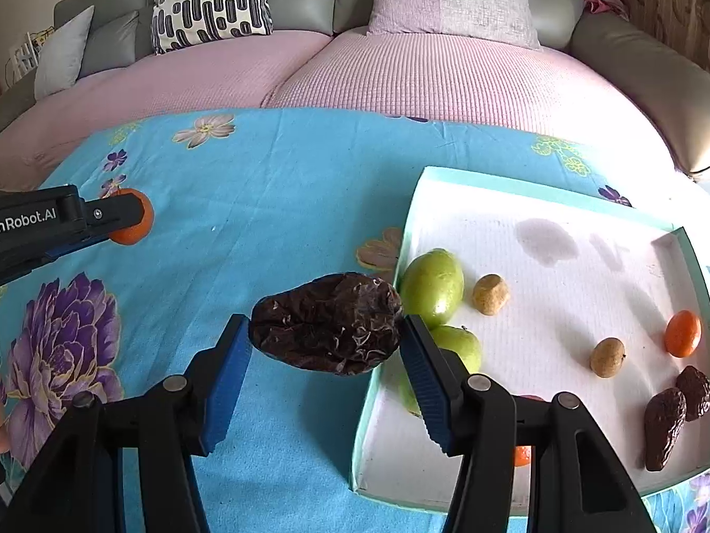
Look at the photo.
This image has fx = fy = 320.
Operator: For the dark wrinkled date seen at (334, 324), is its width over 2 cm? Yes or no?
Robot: Yes.
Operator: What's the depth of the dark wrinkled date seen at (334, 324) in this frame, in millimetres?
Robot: Roughly 100 mm.
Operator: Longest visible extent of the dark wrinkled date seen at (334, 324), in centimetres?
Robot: Roughly 5.1 cm.
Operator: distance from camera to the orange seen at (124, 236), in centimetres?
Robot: Roughly 16.3 cm.
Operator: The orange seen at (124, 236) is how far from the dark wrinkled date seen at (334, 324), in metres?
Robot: Roughly 0.138 m.
